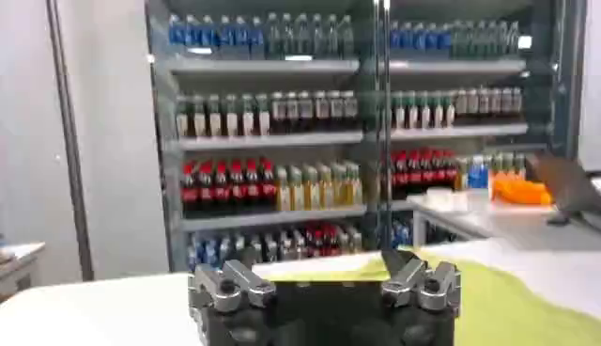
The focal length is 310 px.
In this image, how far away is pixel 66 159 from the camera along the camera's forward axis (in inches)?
70.88

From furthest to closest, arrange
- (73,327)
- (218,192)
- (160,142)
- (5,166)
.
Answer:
1. (5,166)
2. (218,192)
3. (160,142)
4. (73,327)

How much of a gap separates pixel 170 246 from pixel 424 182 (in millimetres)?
1259

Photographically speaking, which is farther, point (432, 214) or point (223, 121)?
point (223, 121)

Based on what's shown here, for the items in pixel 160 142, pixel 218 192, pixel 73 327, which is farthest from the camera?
pixel 218 192

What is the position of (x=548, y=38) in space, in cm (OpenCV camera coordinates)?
(131.9, -73.9, 164.1)

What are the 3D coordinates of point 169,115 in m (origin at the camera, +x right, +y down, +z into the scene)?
(-0.579, -0.270, 1.356)

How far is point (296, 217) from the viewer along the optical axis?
1452 millimetres

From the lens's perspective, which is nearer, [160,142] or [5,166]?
[160,142]

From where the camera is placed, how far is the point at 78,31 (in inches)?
69.66

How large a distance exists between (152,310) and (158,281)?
120 millimetres

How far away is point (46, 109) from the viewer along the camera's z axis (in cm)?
176.1

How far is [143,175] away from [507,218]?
1864 millimetres

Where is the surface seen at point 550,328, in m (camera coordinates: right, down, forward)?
(0.374, 0.227, 0.462)

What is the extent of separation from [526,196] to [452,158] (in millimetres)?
525

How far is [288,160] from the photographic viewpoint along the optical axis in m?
1.773

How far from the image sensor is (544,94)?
1.642 metres

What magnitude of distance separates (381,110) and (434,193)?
427 millimetres

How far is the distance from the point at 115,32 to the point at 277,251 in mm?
1576

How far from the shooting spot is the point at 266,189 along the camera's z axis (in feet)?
4.745

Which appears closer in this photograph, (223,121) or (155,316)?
(155,316)

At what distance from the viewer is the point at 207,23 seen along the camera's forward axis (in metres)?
1.397

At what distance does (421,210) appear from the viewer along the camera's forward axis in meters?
1.340
